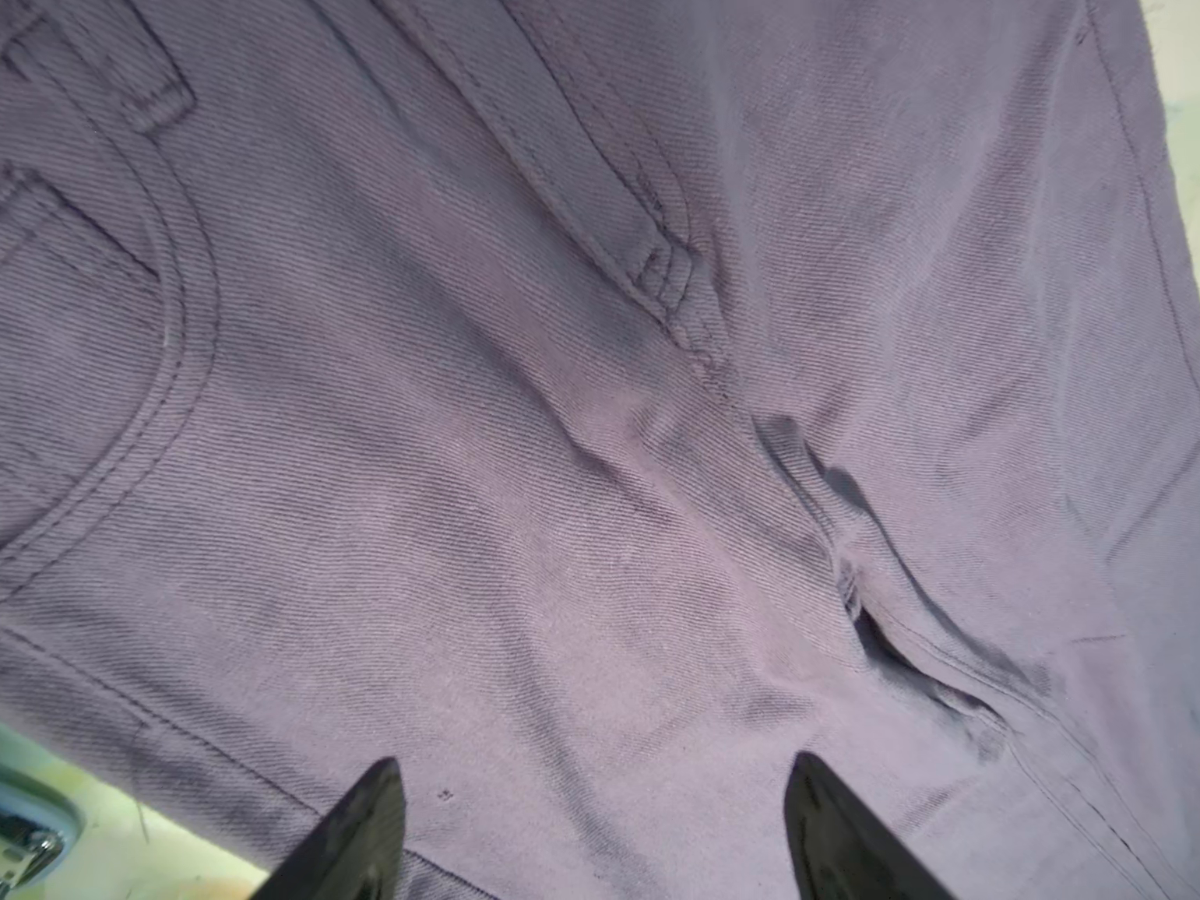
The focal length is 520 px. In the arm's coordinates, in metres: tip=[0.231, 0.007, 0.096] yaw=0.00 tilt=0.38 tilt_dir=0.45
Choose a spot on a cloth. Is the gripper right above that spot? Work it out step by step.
Cloth: pixel (547, 382)
Where the gripper would land: (498, 554)
Error right in the image ≈ 0.017 m
Error up in the image ≈ 0.052 m
Image right, in the arm's axes = (cos(yaw), sin(yaw)) = (cos(0.00), sin(0.00)) = (1.000, 0.000)
Image up, in the arm's axes = (-sin(yaw), cos(yaw)) = (0.000, 1.000)
Move = error right × image right + error up × image up = 0.017 × (1.000, 0.000) + 0.052 × (0.000, 1.000) = (0.017, 0.052) m
Goal = tip + move = (0.231, 0.007) + (0.017, 0.052) = (0.248, 0.059) m
Distance to move = √(0.017² + 0.052²) = 0.055 m
Lined up (within 0.02 m)? 0.055 ≥ 0.02, so no
